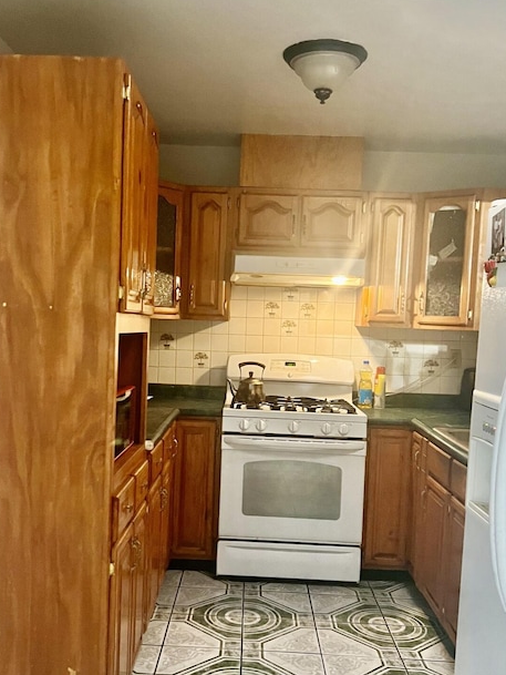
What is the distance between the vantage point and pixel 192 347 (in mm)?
3810

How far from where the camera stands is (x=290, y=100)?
2929 mm

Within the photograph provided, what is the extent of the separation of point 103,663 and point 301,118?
259 cm

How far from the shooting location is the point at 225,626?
276 cm

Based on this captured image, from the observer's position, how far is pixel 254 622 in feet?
9.26

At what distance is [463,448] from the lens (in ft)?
8.54

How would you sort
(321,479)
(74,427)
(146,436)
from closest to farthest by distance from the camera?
(74,427)
(146,436)
(321,479)

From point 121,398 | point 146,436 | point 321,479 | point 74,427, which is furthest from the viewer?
point 321,479

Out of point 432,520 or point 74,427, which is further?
point 432,520

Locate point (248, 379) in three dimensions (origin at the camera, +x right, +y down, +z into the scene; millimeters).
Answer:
(-27, 242, 3518)

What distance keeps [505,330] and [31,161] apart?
1.41 metres

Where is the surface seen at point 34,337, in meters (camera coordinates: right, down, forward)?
(-0.64, 0.00, 1.79)

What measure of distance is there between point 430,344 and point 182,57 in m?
2.19

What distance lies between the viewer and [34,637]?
1.81 meters

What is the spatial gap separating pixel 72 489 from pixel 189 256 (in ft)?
6.32

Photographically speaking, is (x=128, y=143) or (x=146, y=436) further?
(x=146, y=436)

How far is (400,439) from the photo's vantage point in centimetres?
333

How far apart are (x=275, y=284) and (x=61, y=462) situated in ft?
6.58

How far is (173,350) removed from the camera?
3.81 metres

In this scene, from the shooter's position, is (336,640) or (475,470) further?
(336,640)

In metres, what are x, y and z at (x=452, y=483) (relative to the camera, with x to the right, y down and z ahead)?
(0.85, 0.63, 2.66)

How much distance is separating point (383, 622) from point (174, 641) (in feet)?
3.27

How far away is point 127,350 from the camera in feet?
8.61
